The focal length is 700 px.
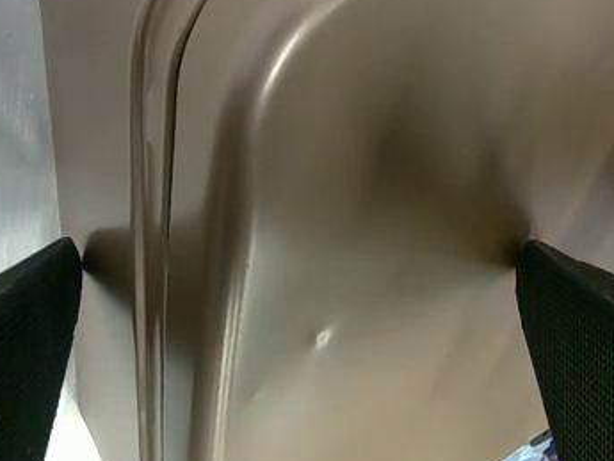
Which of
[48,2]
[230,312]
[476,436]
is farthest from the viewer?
[476,436]

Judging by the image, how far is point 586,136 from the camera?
0.137 metres

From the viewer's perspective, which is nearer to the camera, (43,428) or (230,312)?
(230,312)

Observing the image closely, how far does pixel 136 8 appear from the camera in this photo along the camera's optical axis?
9.8cm

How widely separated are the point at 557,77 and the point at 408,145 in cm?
3.4

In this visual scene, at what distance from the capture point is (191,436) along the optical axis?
0.125 m

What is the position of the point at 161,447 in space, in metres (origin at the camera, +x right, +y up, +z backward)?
(-0.028, -0.042, -0.139)

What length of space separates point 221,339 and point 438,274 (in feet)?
0.153

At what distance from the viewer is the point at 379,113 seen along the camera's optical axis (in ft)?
0.323

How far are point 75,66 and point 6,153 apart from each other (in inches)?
1.29

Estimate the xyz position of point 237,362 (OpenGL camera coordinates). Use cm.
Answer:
(-1.1, -2.1, -11.4)

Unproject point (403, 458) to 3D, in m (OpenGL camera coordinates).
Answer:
(0.024, -0.056, -0.178)

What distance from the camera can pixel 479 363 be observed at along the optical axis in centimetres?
17.3

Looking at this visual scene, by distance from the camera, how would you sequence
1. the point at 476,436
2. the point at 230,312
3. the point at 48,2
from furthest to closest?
the point at 476,436
the point at 48,2
the point at 230,312

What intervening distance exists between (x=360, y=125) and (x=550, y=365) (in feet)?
0.216

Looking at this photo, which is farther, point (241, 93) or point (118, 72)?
point (118, 72)

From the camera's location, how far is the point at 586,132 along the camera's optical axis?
0.447 ft

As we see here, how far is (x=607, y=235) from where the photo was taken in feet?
0.570

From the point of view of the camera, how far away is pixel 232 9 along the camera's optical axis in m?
0.085

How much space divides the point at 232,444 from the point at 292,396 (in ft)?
0.044

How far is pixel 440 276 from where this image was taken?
13.6cm
